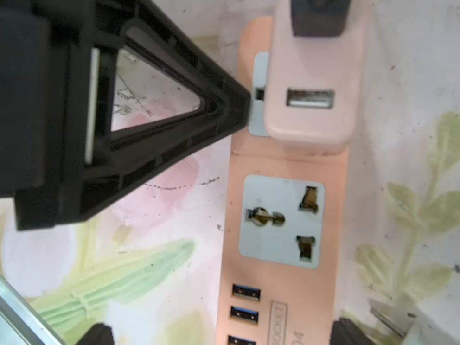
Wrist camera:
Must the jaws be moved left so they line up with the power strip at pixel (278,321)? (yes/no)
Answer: No
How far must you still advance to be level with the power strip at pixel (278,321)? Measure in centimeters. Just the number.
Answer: 2.9
